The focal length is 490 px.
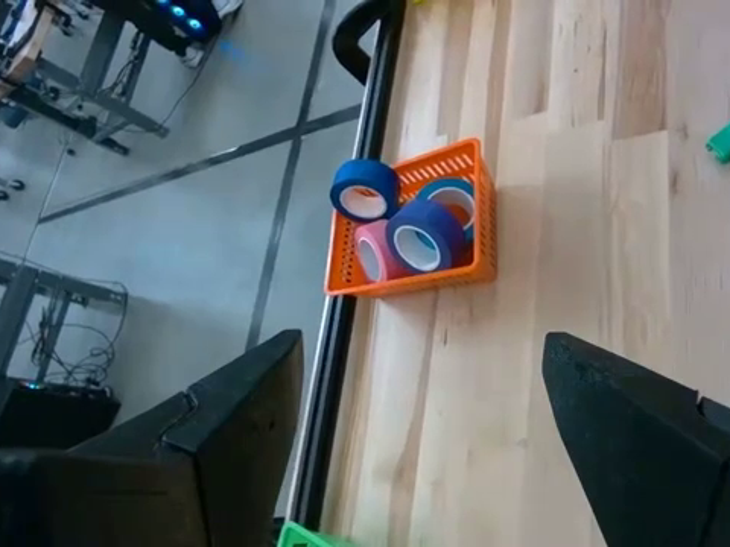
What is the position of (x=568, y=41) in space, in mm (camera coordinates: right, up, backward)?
(178, 203, -424)

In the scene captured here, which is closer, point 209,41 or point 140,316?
point 140,316

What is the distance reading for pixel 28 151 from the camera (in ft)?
17.166

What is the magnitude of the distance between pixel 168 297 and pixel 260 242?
72.9 cm

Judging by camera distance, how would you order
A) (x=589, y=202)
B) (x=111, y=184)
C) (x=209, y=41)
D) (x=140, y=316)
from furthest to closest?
1. (x=111, y=184)
2. (x=209, y=41)
3. (x=140, y=316)
4. (x=589, y=202)

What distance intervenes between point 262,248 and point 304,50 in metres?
1.052

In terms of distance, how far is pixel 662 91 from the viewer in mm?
355

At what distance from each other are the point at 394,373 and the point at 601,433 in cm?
35.7

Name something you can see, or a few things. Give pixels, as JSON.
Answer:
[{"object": "orange mesh bin", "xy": [463, 274]}]

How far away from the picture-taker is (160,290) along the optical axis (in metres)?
2.628

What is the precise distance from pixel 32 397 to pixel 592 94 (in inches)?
103.93

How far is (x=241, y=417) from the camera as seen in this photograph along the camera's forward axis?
73mm

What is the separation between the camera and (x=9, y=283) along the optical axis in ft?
8.234

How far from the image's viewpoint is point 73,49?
129.45 inches

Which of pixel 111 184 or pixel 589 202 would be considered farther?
pixel 111 184

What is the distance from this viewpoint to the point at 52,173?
15.287ft

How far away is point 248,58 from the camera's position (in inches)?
111.73

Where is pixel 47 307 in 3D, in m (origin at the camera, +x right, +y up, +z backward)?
(-1.740, -0.188, -2.744)
